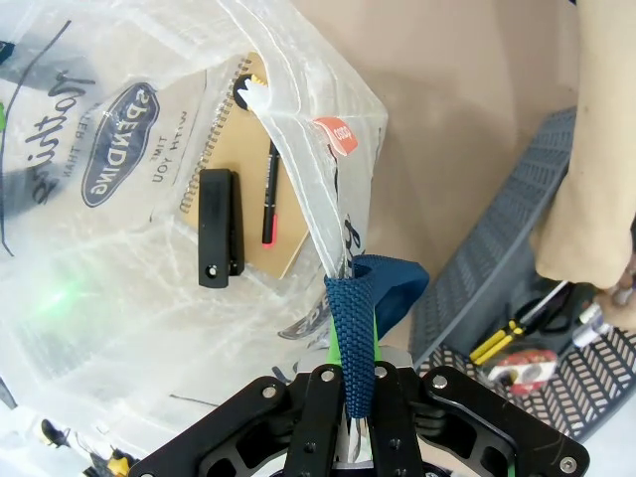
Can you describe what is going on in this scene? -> A black gripper is holding a blue woven strap on a translucent white bag with printed lettering. Several items can be seen in or through the bag, and a grey perforated basket holding assorted items stands to the right. A person's arm in a beige sleeve reaches down near the basket.
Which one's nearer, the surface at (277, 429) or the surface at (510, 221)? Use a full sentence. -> Checking the surface at (277, 429) against the surface at (510, 221), the one with less depth is the surface at (277, 429).
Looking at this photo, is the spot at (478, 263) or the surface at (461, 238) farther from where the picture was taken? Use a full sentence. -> When the spot at (478, 263) and the surface at (461, 238) are compared by camera distance, the farther is the surface at (461, 238).
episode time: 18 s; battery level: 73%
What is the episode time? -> The episode time is 18 seconds.
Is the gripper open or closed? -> Closed on the blue strap
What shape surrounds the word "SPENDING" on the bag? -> A dark blue oval
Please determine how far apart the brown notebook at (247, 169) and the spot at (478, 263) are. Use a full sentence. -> Taking depth into account, the brown notebook at (247, 169) and the spot at (478, 263) are 25.0 centimetres apart.
